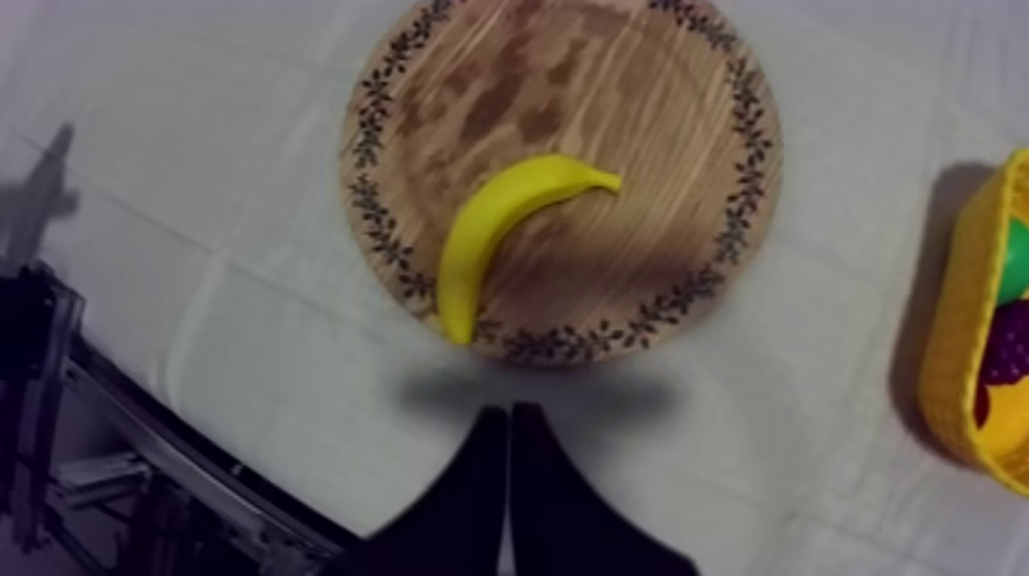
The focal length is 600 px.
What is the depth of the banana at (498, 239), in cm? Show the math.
Real span ≈ 12.3 cm
Edge pixels: (438, 301), (577, 160)
Span in pixels = sqrt((577 - 438)^2 + (301 - 160)^2) = 198 px
Distance from the camera = focal length * real span / span in pixels = 600 * 12.3 / 198 = 37.3 cm
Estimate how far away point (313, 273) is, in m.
0.412
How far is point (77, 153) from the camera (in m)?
0.461
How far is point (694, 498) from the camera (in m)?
0.365
